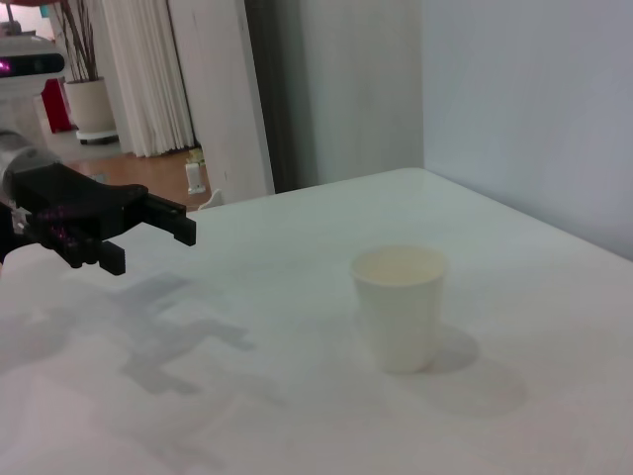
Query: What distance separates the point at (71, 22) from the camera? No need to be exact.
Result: 3.3 m
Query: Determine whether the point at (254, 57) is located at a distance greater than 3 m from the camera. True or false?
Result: false
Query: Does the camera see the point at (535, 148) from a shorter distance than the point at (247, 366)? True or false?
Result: false
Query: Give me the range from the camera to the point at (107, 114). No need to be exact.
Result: 3.7 m
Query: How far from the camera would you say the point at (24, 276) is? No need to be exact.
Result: 0.7 m
